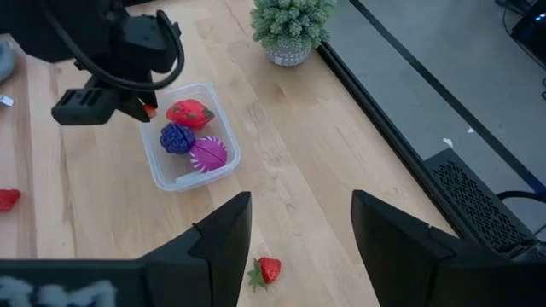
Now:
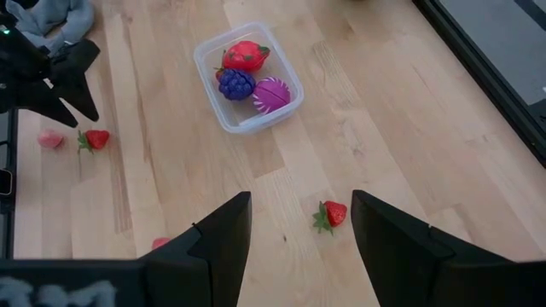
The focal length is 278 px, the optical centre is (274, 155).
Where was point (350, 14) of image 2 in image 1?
[280, 78]
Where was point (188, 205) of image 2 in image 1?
hidden
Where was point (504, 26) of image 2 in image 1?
[410, 87]
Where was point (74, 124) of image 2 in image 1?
out of view
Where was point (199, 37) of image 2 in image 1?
hidden
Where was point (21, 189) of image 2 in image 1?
out of view
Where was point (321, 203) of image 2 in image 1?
[255, 260]
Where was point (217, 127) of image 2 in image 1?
[150, 184]
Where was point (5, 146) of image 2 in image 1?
out of view
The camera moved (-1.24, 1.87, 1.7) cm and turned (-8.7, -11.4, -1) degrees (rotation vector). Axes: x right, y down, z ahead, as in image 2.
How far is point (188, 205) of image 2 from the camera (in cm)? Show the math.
Match in image 1: hidden, so can't triangulate
Estimated depth ≈ 38.9 cm
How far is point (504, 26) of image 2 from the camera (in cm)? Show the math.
Match in image 1: (410, 87)
Lens distortion: small
With the camera's turn undone = (410, 87) rotated by (8.7, 11.4, 1) degrees = (500, 30)
Disparity in x = 500 − 504 = -4 px, too small to triangulate
Estimated depth ≈ 136.5 cm
